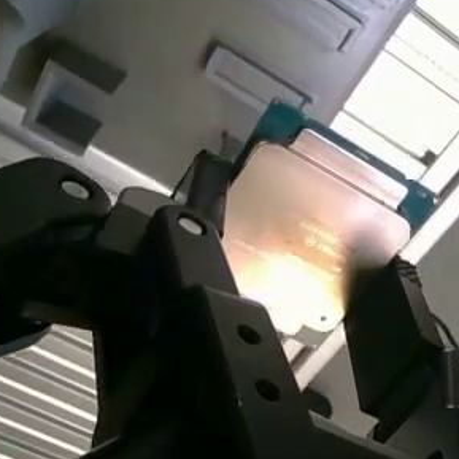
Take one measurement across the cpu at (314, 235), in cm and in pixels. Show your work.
True size ≈ 3.7 cm
Endpoints: (228, 183), (364, 266)
Apparent size = √((364 − 228)² + (266 − 183)²) = 159 px
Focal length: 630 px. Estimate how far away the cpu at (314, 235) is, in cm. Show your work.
Distance from the camera = focal length × true size / apparent size = 630 × 3.7 / 159 = 14.7 cm
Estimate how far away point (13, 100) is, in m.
0.346
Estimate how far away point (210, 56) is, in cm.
32.1
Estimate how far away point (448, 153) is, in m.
0.366
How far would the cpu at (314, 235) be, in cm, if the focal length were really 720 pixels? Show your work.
Distance from the camera = focal length × true size / apparent size = 720 × 3.7 / 159 = 16.8 cm
